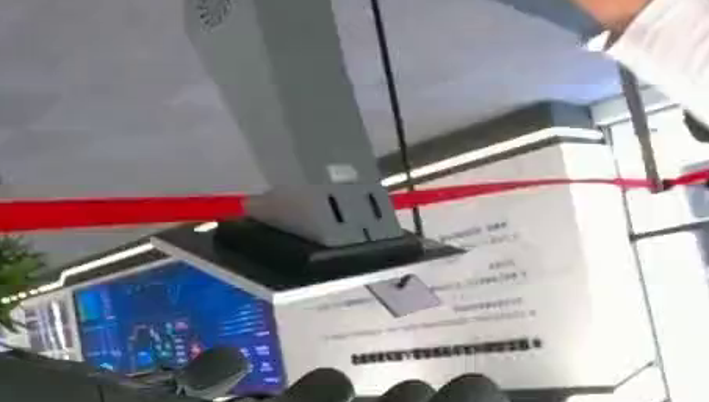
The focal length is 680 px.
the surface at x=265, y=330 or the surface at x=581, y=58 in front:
the surface at x=581, y=58
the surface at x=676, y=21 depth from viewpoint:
0.55 m
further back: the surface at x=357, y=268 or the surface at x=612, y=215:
the surface at x=612, y=215
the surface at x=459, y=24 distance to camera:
3.34 m
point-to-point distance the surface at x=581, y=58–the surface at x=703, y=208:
2.16 m
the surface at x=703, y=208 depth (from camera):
5.75 m
